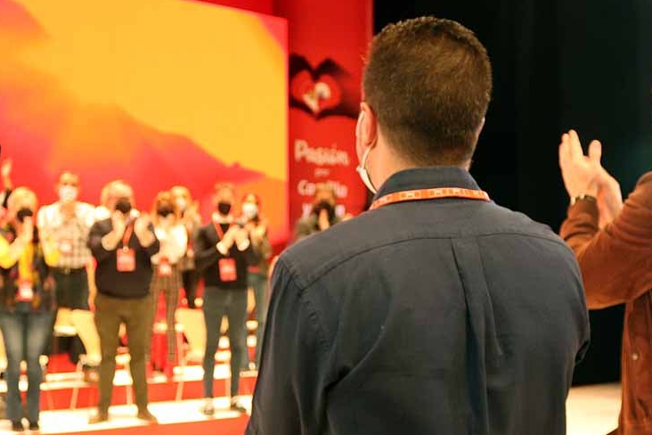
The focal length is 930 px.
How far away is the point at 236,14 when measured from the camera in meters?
8.73

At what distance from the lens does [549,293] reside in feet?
3.59

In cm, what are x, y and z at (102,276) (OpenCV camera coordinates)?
(-142, 38, 603)

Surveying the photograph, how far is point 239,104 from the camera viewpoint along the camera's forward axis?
8814mm

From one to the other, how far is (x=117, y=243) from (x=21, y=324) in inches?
29.7

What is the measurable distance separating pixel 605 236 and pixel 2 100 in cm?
672

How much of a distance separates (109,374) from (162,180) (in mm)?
2575

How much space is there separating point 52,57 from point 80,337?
7.47ft

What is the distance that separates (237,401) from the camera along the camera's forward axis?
682 cm

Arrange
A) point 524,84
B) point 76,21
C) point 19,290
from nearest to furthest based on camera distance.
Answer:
point 19,290, point 76,21, point 524,84

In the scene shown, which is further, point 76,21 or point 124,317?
point 76,21

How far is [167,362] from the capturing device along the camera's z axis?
757 cm

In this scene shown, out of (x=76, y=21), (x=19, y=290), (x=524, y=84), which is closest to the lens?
(x=19, y=290)

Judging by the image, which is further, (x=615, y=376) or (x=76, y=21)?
(x=615, y=376)

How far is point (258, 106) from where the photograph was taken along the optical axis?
8.94m

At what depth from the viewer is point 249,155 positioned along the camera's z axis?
8.86 meters

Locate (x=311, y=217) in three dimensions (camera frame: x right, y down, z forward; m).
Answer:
(-0.11, 0.00, 6.98)

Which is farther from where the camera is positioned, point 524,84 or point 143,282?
point 524,84

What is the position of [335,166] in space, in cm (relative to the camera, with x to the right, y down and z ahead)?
(10, -55, 1004)

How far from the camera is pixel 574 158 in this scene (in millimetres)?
1756

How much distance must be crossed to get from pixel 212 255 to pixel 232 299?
0.35 meters

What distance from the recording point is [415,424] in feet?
3.35

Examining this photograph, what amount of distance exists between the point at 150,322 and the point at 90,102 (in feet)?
8.44
